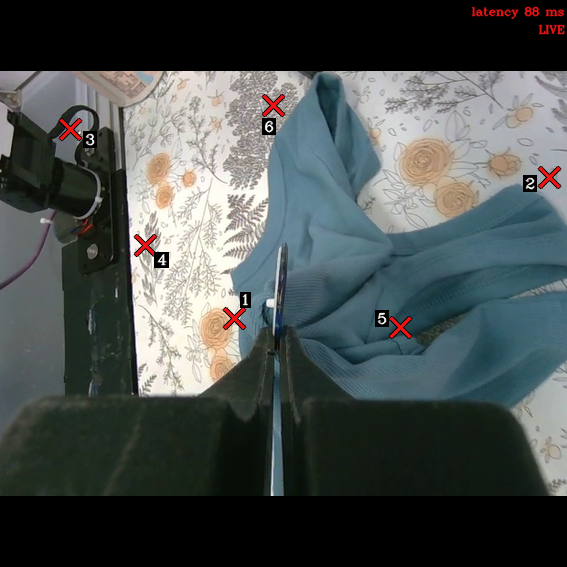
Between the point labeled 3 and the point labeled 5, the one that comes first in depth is the point labeled 5.
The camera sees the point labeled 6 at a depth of 14.4 inches.
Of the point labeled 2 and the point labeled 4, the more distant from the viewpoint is the point labeled 4.
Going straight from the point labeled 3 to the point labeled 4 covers 11.2 inches.
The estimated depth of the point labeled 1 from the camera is 13.6 inches.
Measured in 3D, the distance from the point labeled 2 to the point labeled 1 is 10.7 inches.
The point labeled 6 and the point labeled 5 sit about 10.1 inches from each other.
